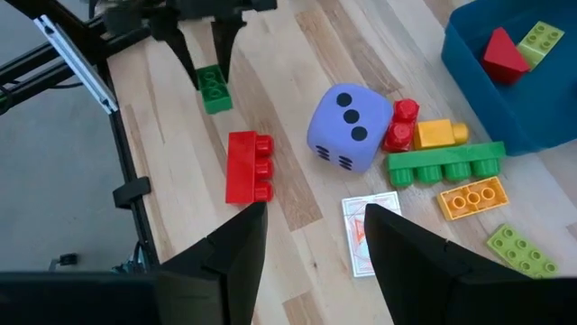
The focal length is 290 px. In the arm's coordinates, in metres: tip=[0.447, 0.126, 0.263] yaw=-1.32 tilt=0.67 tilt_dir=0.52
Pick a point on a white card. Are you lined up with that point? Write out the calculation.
White card: pixel (356, 234)
Spot straight below the gripper: (341, 239)
Offset right in the picture ≈ 0.018 m
Offset up in the picture ≈ 0.006 m
Picture right, in the arm's axes = (cos(yaw), sin(yaw)) = (cos(-1.32), sin(-1.32)) = (0.248, -0.969)
Picture up, in the arm's axes = (-sin(yaw), cos(yaw)) = (0.969, 0.248)
Move = offset right × picture right + offset up × picture up = 0.018 × (0.248, -0.969) + 0.006 × (0.969, 0.248) = (0.010, -0.016) m
Target = tip + move = (0.447, 0.126) + (0.010, -0.016) = (0.457, 0.110) m
Distance to move = √(0.010² + (-0.016)²) = 0.019 m
Lined up (within 0.02 m)? 0.019 < 0.02, so yes
